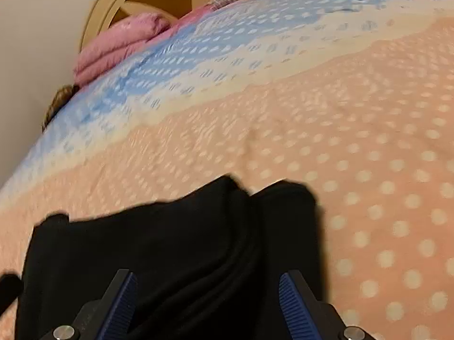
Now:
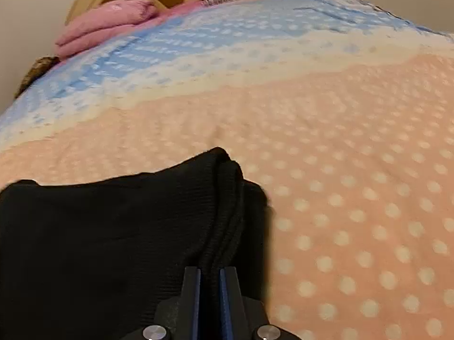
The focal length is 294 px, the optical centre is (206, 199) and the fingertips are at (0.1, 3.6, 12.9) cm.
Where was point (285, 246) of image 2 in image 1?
[341, 245]
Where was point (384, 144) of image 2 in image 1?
[426, 119]
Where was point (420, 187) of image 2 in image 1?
out of view
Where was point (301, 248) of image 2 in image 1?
[358, 245]
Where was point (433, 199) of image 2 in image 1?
out of view
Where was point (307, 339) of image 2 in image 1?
out of view
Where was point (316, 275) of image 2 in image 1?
[378, 272]
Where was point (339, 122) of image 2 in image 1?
[374, 104]
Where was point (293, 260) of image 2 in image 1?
[352, 260]
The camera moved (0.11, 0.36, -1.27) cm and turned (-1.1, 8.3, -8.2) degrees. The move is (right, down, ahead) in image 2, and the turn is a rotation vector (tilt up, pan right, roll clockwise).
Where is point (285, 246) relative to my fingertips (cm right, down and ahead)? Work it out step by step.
Same point in image 1: (341, 245)
Lens distortion: too large to triangulate
Depth ~ 17.6 cm
Right of the camera ~ 4.9 cm
Down from the camera ~ 2.9 cm
Offset = (right, down, depth) - fingertips = (4.9, 2.9, 17.6) - (0.1, 3.6, 12.9) = (4.8, -0.7, 4.7) cm
Between the fingers? no
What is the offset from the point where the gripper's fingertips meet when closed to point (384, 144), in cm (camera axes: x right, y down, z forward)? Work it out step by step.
Same point in image 1: (426, 119)
Lens distortion: too large to triangulate
Depth ~ 19.2 cm
Right of the camera ~ 13.7 cm
Down from the camera ~ -4.2 cm
Offset = (right, down, depth) - fingertips = (13.7, -4.2, 19.2) - (0.1, 3.6, 12.9) = (13.6, -7.8, 6.3) cm
Between the fingers? no
